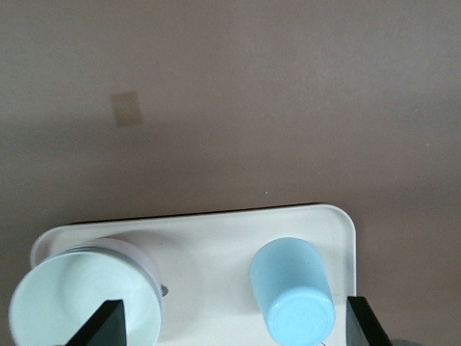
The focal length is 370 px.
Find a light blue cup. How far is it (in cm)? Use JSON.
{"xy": [287, 270], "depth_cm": 32.1}
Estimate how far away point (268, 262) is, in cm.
34.5
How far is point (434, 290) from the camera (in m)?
0.402
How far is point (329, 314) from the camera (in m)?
0.298
